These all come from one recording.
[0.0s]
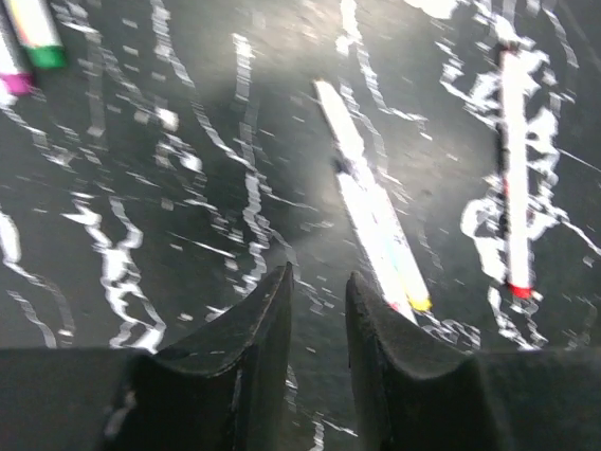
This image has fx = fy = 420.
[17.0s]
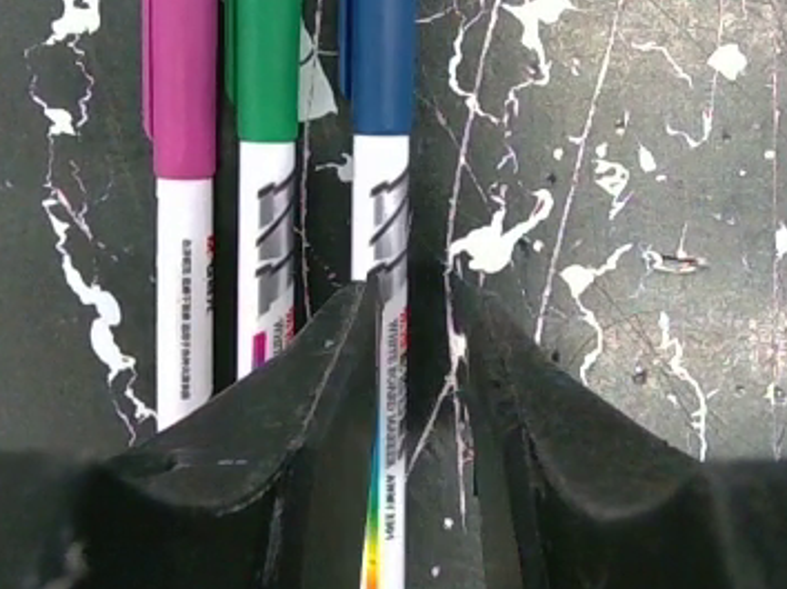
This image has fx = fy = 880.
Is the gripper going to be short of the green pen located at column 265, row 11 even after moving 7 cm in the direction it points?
No.
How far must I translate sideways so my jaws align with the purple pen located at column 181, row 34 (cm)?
That's 4.2 cm left.
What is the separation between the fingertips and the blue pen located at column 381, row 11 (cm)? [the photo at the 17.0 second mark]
It's 5.0 cm.
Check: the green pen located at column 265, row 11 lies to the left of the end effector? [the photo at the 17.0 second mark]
Yes.
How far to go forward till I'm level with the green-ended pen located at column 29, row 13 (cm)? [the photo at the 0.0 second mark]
Something like 8.1 cm.
